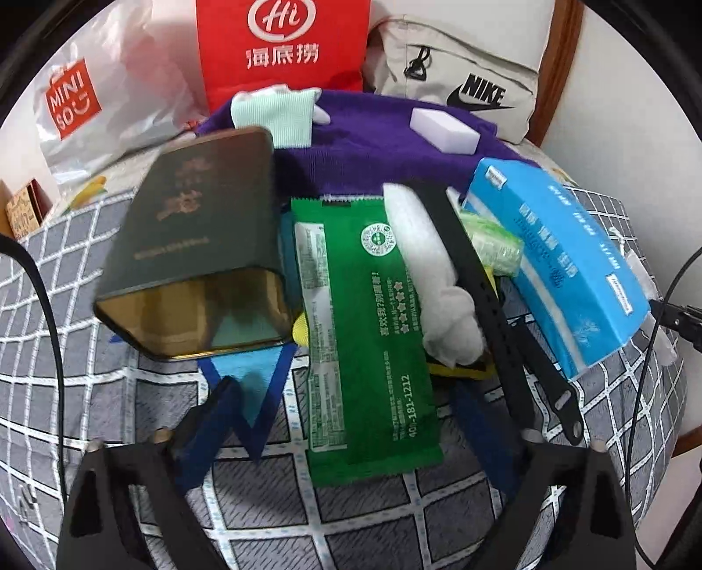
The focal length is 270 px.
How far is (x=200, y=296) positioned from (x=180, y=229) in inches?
1.06

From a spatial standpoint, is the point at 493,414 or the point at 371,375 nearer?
the point at 493,414

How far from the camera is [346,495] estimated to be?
89 millimetres

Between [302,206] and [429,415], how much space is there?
0.11 m

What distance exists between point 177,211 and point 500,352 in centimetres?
14.5

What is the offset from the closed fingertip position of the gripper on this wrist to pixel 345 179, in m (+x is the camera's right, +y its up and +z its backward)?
(0.000, 0.125, -0.049)

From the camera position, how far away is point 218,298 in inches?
3.35

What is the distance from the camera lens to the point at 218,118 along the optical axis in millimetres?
212

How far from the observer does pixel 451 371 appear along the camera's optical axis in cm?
11.0

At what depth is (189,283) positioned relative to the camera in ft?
0.24

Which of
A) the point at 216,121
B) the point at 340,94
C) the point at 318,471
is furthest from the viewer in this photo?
the point at 340,94

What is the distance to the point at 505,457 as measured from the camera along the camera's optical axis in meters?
0.06

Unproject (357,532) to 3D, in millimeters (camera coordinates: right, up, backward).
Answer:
(5, -93, -81)

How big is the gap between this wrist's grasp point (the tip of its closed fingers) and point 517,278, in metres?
0.13

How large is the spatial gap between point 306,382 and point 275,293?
49 millimetres

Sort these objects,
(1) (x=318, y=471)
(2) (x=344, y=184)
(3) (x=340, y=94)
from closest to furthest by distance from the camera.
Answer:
(1) (x=318, y=471)
(2) (x=344, y=184)
(3) (x=340, y=94)

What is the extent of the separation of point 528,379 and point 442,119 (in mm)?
286

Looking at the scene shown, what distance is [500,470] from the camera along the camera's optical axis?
0.200 ft

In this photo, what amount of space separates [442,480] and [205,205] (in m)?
0.15

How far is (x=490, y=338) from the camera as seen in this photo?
10.2 cm

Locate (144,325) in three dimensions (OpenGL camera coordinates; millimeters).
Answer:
(-81, -9, -86)

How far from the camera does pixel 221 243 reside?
3.13 inches

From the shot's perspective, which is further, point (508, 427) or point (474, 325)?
point (474, 325)

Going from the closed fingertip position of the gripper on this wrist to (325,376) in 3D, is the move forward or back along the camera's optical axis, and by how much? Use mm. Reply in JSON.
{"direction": "back", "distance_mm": 30}

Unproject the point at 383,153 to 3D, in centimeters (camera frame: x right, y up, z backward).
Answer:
(2.6, 10.7, -16.8)

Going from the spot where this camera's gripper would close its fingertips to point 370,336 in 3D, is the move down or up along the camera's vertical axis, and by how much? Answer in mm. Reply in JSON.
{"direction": "up", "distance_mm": 22}

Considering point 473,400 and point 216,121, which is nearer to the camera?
point 473,400
